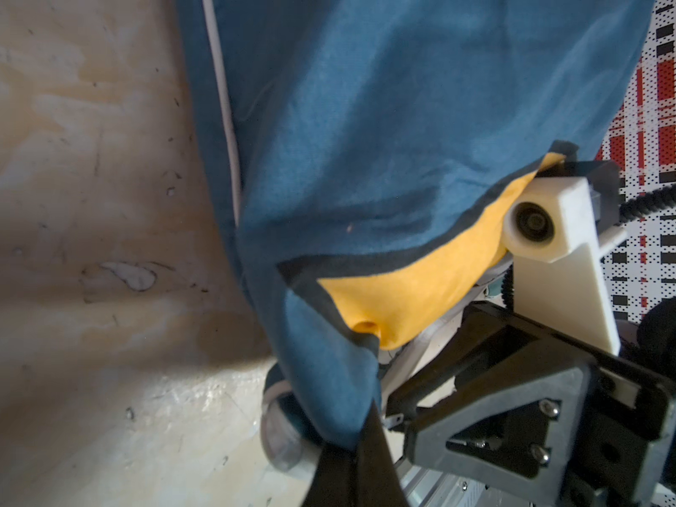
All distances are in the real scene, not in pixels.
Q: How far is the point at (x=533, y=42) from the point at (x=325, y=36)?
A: 6.5 cm
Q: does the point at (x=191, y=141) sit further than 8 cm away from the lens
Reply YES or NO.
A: YES
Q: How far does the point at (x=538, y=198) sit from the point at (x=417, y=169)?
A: 6.8 cm
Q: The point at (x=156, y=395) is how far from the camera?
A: 11.3 cm
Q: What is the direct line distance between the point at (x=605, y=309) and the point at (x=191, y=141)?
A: 19.4 cm
